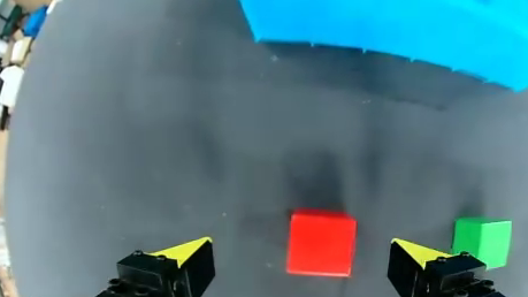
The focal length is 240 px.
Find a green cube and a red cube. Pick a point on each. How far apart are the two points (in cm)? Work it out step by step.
Green cube: at (483, 238), depth ≈ 10.4 cm
Red cube: at (320, 234), depth ≈ 10.6 cm
Difference in the image plane ≈ 9.6 cm
Depth difference = 10.6 - 10.4 = 0.2 cm
Straight-line distance = √(difference in the image plane² + depth difference²) = √(9.6² + 0.2²) = 9.6 cm
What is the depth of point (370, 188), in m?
0.136
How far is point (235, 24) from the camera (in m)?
0.153
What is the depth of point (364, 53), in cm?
14.8
